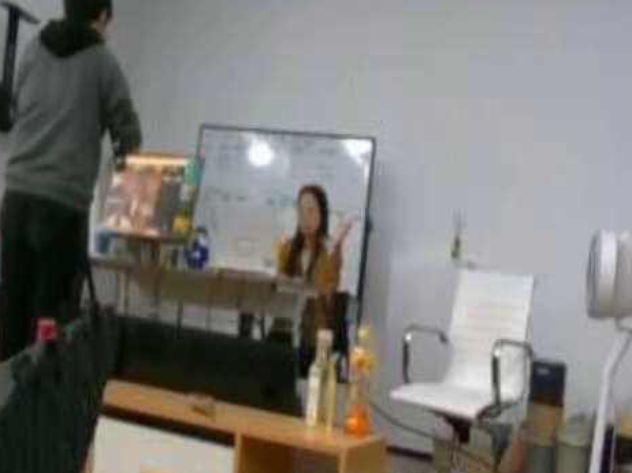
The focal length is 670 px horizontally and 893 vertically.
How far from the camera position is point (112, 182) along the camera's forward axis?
11.568 feet

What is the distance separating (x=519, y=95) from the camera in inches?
173.90

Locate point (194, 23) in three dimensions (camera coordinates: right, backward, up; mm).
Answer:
(-948, -5500, 1266)

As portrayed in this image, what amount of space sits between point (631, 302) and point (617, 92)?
1.965 meters

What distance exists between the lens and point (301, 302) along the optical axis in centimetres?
328.6

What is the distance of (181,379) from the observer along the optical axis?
201.9cm

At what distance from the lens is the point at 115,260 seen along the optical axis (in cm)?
337.4

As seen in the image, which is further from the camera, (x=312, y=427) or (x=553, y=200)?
(x=553, y=200)

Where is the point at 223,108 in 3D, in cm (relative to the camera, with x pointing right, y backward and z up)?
(-70.5, -533.5, 74.6)

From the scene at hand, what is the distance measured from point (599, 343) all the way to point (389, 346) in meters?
1.358

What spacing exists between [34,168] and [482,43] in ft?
9.782

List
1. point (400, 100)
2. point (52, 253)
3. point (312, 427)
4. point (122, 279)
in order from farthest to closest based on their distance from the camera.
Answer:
point (400, 100)
point (122, 279)
point (52, 253)
point (312, 427)

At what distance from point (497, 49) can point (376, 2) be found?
923 millimetres

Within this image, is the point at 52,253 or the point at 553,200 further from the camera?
the point at 553,200

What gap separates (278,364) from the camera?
1.901 metres

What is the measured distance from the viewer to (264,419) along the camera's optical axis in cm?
175.8

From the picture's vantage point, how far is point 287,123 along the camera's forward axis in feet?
16.701

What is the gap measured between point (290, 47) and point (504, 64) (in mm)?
1594

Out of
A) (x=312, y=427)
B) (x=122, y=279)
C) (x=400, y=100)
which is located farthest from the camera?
(x=400, y=100)

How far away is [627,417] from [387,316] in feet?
5.805

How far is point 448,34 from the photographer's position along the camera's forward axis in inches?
183.54

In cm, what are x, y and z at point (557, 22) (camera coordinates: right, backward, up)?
(157.5, -437.7, 103.8)

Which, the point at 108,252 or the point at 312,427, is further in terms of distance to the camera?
the point at 108,252
